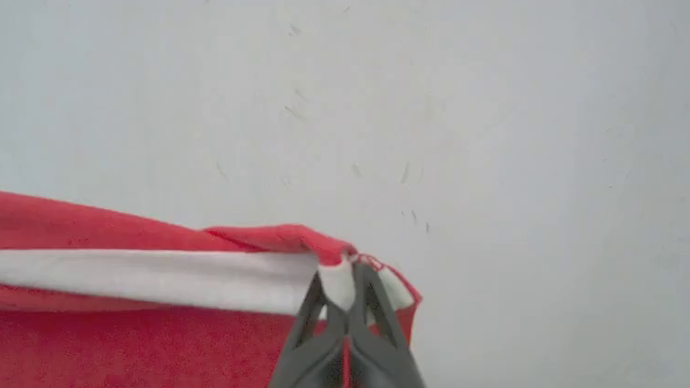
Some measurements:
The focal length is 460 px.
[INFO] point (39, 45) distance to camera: 0.669 m
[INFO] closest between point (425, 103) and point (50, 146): Point (425, 103)
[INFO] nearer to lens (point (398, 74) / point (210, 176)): Point (398, 74)
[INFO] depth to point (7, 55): 0.697 m
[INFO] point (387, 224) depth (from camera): 0.564 m
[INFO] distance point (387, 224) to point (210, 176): 0.257 m
